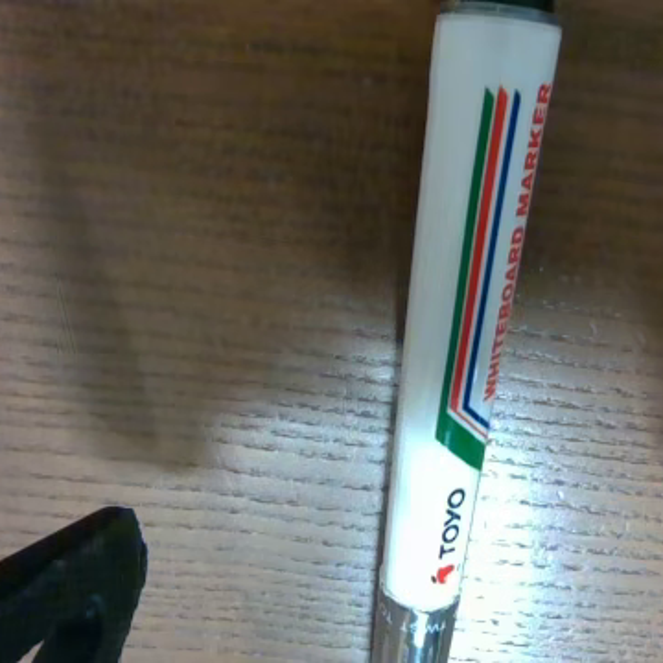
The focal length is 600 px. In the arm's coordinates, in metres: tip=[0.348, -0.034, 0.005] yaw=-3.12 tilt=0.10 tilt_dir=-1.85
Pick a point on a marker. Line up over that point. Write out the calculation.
Marker: at (494, 56)
Spot straight below the gripper: (408, 539)
Offset right in the image: about 0.010 m
Offset up in the image: about 0.072 m
Image right, in the arm's axes = (cos(yaw), sin(yaw)) = (cos(-3.12), sin(-3.12)) = (-1.000, -0.022)
Image up, in the arm's axes = (-sin(yaw), cos(yaw)) = (0.022, -1.000)
Move = offset right * image right + offset up * image up = 0.010 * (-1.000, -0.022) + 0.072 * (0.022, -1.000) = (-0.008, -0.072) m
Goal = tip + move = (0.348, -0.034) + (-0.008, -0.072) = (0.340, -0.106) m
Length of the move = sqrt((-0.008)^2 + (-0.072)^2) = 0.072 m
Lined up to begin with (within 0.02 m)? 0.072 >= 0.02, so no
